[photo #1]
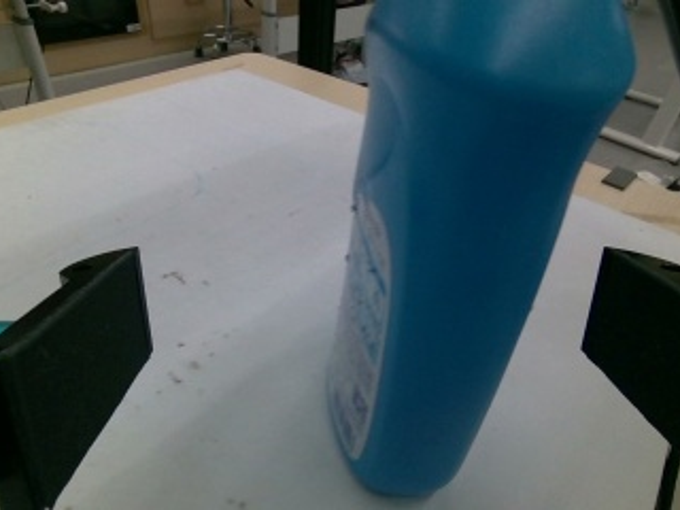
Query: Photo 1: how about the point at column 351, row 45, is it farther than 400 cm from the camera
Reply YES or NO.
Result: NO.
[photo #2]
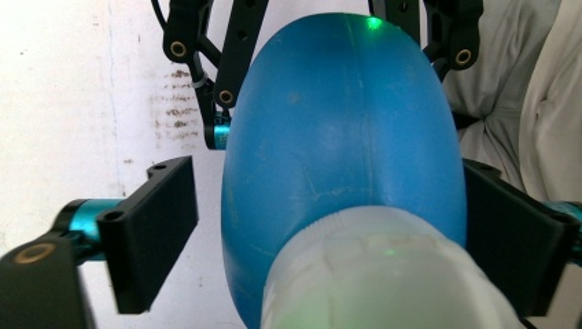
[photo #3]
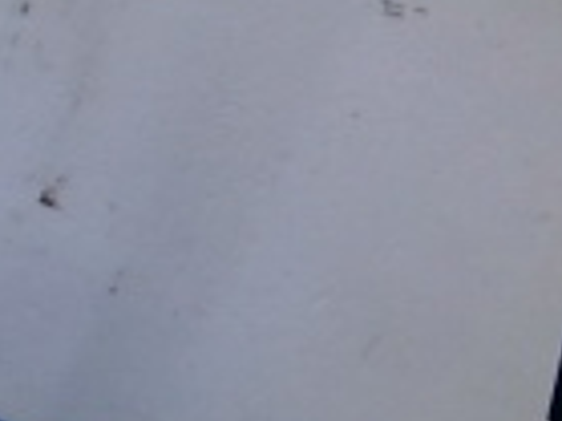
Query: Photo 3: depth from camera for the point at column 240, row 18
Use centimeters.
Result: 33.7
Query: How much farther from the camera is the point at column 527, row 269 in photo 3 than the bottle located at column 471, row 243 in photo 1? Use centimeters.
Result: 23.1
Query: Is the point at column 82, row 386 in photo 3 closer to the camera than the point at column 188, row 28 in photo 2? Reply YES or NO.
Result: NO.
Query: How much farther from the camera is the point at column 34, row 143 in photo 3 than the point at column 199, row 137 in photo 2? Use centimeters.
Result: 5.1
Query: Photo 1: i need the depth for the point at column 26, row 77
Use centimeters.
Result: 197.0
